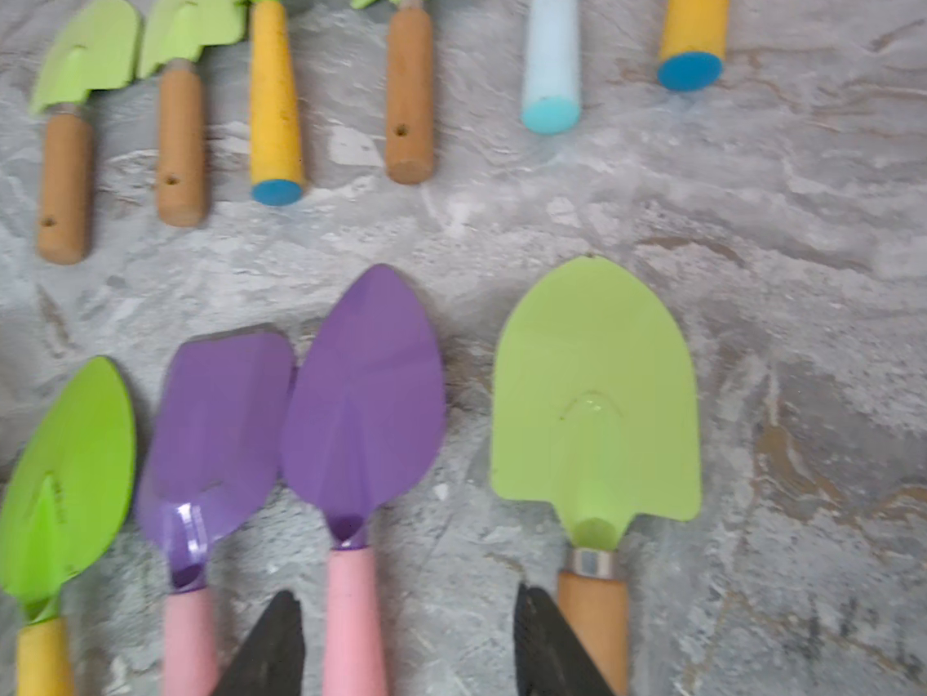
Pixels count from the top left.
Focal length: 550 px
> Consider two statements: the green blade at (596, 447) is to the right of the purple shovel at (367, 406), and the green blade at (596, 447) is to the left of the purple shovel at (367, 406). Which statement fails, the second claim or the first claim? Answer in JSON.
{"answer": "the second claim"}
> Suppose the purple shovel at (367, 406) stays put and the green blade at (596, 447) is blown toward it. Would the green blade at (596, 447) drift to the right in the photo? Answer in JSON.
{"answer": "no"}
